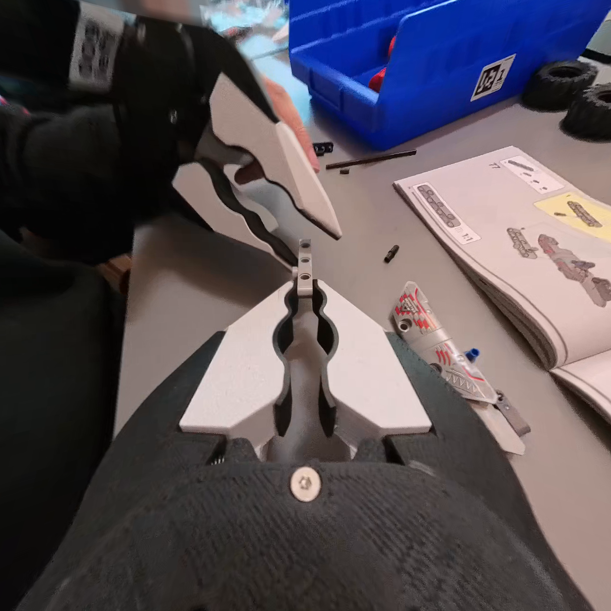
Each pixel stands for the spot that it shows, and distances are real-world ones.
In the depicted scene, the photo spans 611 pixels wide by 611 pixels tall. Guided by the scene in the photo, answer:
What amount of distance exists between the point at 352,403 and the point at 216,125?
0.158 meters

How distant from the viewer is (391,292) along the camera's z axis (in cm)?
19.1

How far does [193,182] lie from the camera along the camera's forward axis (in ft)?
0.521

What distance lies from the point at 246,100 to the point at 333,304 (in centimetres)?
11.5

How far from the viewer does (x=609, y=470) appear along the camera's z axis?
12.4 cm

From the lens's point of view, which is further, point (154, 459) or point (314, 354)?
point (314, 354)

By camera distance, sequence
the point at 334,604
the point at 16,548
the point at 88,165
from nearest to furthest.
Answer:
1. the point at 334,604
2. the point at 16,548
3. the point at 88,165

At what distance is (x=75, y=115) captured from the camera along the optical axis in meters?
0.224

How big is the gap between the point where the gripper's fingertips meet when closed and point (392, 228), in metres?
0.116

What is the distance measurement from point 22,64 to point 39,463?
0.638ft

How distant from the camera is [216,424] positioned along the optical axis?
6.4 centimetres

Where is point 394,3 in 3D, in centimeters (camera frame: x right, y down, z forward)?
(11.8, -40.0, 34.0)

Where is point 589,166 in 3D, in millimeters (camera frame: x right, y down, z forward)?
(252, -123, 227)

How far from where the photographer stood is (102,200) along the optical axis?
25.2 centimetres

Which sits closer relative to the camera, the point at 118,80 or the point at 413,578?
the point at 413,578

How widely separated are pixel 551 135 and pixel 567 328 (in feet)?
0.771

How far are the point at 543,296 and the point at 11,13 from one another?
0.282m

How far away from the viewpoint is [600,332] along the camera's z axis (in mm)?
143

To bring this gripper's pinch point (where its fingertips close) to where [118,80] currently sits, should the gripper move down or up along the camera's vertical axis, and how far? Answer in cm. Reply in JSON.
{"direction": "up", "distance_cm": 11.7}

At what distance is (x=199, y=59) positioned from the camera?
0.134 metres

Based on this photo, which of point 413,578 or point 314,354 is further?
point 314,354

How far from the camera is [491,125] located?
277 millimetres

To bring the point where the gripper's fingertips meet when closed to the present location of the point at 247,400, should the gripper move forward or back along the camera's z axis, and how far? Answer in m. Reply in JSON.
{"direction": "back", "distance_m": 0.083}

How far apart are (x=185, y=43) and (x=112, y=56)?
0.046m

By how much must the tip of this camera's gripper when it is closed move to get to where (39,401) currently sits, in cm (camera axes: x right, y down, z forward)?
(-16.0, 7.2, 0.2)

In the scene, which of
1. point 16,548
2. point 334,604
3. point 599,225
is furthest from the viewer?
point 599,225

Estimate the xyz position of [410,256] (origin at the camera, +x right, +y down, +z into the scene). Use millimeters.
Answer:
(84, -39, 206)
